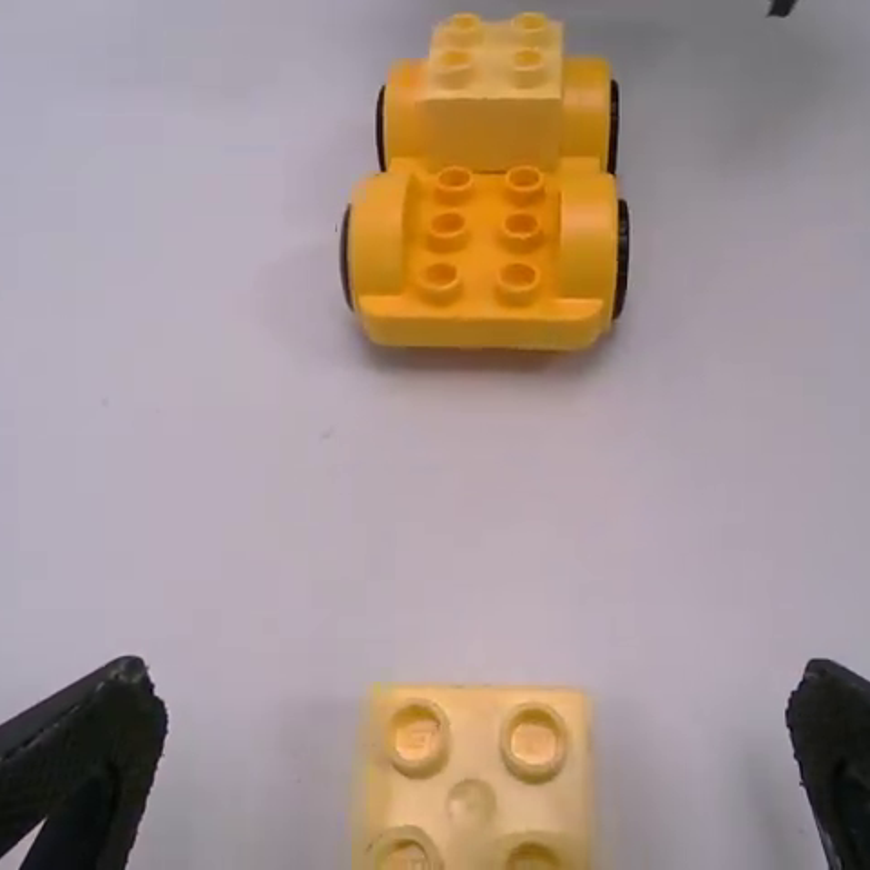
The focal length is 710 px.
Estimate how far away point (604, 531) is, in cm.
13.8
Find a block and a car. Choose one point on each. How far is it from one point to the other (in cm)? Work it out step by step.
Block: at (481, 798), depth ≈ 9.6 cm
Car: at (488, 309), depth ≈ 14.5 cm
Difference in the image plane ≈ 7.6 cm
Depth difference = 14.5 - 9.6 = 4.9 cm
Distance = √(difference in the image plane² + depth difference²) = √(7.6² + 4.9²) = 9.0 cm
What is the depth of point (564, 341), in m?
0.149
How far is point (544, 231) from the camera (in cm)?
15.5
